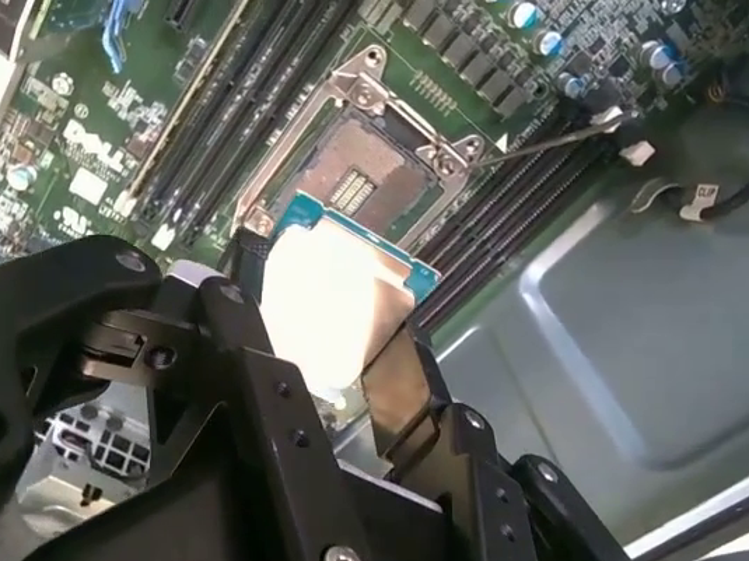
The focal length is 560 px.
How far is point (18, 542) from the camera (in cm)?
6.1
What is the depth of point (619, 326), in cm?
21.0
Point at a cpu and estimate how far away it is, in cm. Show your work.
Pixel: (328, 314)
Opposite edges: (265, 267), (386, 339)
Size in pixels = √((386 − 265)² + (339 − 267)²) = 141 px
Real size ≈ 3.9 cm
Distance from the camera = focal length × real size / size in pixels = 560 × 3.9 / 141 = 15.5 cm
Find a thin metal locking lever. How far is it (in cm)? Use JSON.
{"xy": [570, 137], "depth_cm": 21.8}
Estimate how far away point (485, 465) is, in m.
0.10
